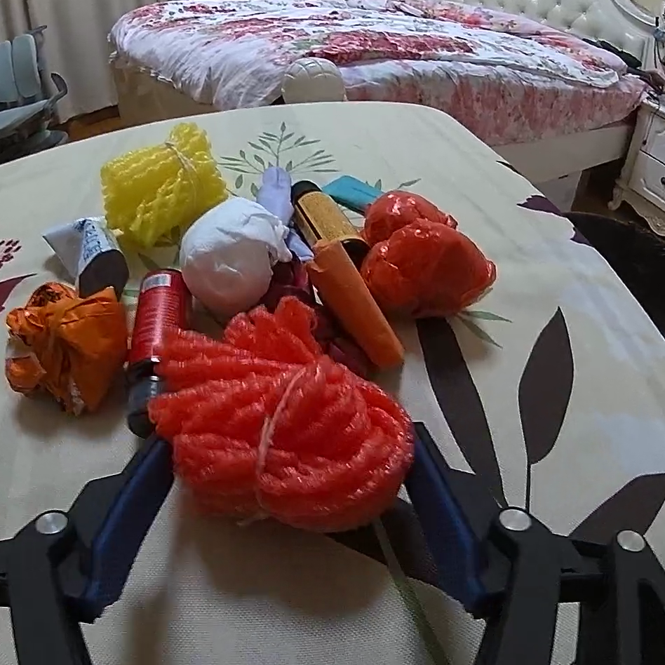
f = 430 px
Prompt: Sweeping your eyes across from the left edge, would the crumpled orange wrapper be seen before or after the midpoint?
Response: before

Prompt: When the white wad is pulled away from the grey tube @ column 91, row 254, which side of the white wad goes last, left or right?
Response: left

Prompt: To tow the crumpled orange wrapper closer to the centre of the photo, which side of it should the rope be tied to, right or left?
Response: right

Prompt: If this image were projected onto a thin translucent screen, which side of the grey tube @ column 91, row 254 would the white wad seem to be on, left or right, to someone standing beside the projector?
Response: right

